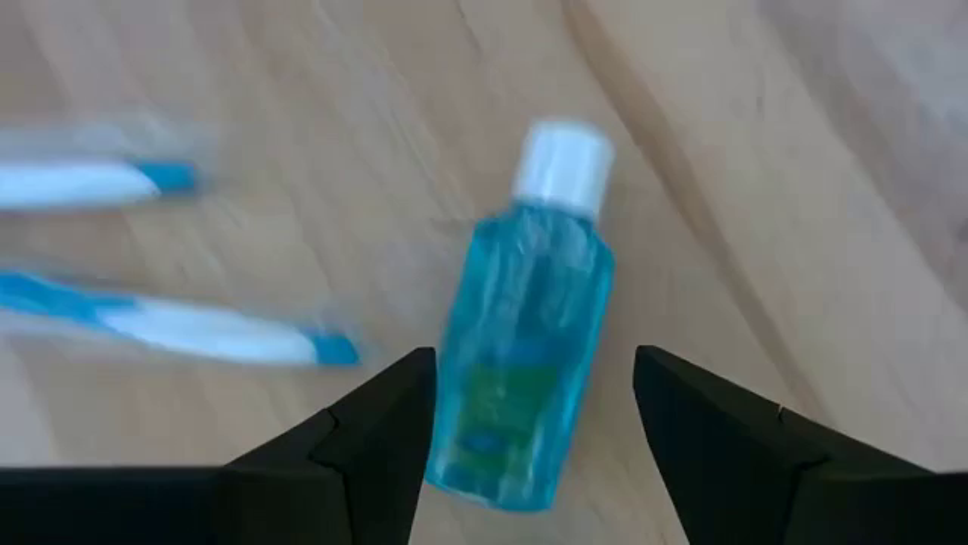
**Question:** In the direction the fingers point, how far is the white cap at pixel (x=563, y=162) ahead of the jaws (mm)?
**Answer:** 31 mm

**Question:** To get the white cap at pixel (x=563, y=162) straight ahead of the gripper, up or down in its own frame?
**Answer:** up

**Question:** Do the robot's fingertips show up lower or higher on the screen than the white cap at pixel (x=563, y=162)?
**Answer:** lower

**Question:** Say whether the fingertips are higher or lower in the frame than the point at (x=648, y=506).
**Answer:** higher

